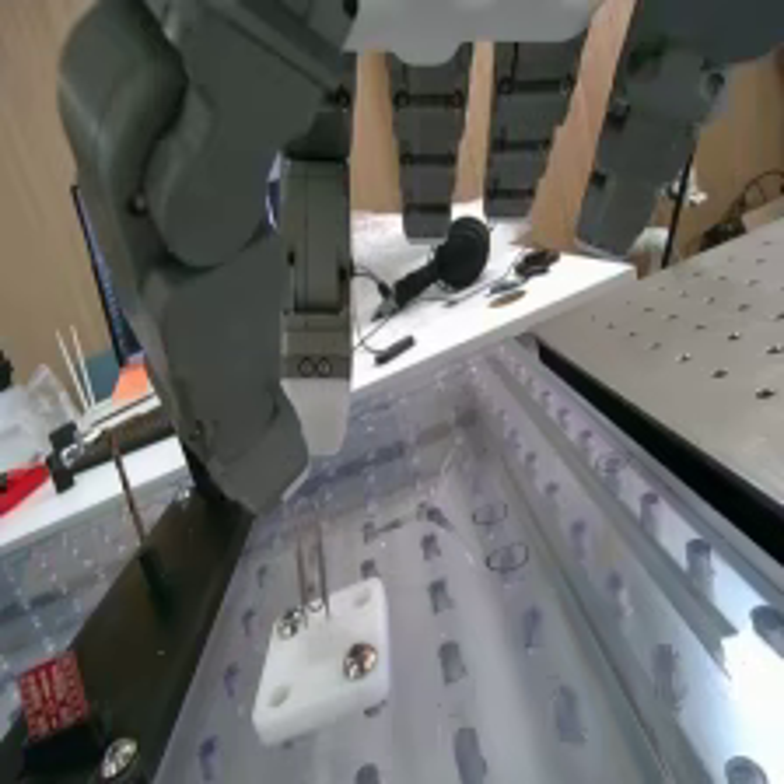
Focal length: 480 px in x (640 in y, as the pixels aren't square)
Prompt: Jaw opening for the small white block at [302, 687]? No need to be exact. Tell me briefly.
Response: About 3 centimetres across.

